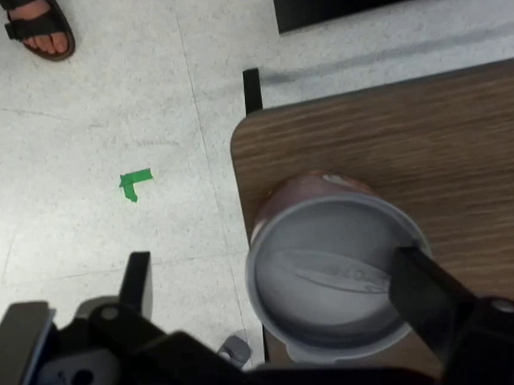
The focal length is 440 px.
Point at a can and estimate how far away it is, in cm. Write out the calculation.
Position in the image: (328, 272)
Edge pixels: (249, 250), (388, 287)
Span in pixels = sqrt((388 - 249)**2 + (287 - 250)**2) = 144 px
Actual span ~ 4.9 cm
Depth = focal length * actual span / span in pixels = 440 * 4.9 / 144 = 15.0 cm
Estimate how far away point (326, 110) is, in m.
0.193
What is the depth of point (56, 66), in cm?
92.8
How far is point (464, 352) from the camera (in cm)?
9.0
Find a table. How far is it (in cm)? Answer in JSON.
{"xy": [494, 181], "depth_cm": 18.4}
